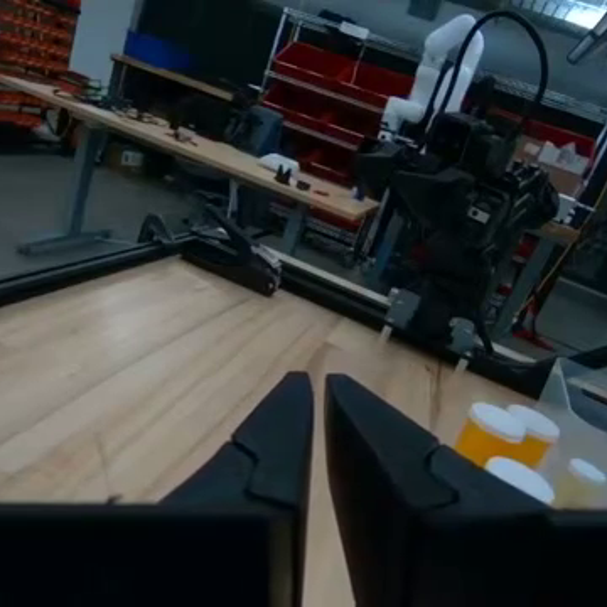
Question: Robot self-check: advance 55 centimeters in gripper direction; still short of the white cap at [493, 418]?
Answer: no

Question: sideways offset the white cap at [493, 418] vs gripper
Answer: From here, 169 millimeters right.

